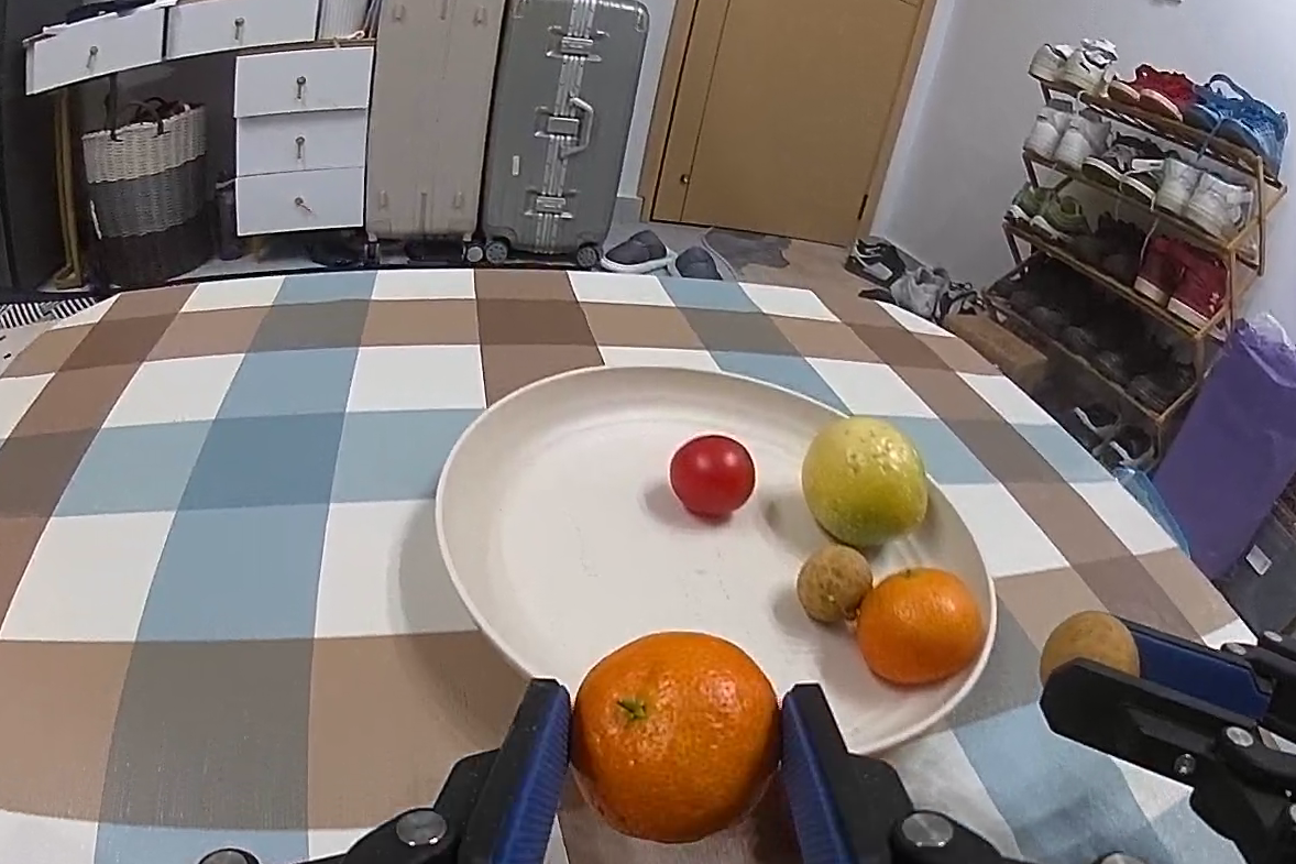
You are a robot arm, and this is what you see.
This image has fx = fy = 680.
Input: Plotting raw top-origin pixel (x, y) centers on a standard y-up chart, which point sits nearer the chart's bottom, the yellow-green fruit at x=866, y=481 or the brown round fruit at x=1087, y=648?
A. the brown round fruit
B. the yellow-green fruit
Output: B
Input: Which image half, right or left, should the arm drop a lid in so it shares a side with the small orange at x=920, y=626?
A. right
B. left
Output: A
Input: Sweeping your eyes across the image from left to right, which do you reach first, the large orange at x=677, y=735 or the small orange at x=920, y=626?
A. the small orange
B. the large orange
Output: B
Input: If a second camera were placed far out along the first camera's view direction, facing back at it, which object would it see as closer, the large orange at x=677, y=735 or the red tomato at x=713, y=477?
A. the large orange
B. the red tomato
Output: B
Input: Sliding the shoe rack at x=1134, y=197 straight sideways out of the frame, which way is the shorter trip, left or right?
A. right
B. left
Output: A
